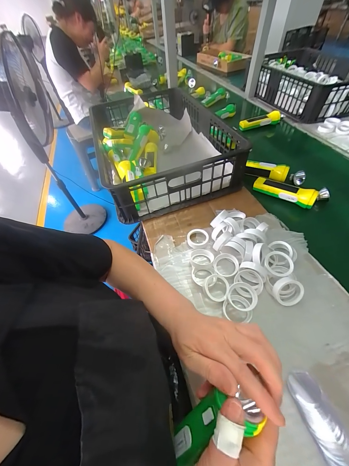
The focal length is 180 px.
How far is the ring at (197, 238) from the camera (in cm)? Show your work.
Edges: (186, 238), (209, 238)
Actual size ~ 5.6 cm
Size in the image = 209 - 186 = 23 px
Distance = focal length * actual size / size in the image = 180 * 5.6 / 23 = 43.8 cm
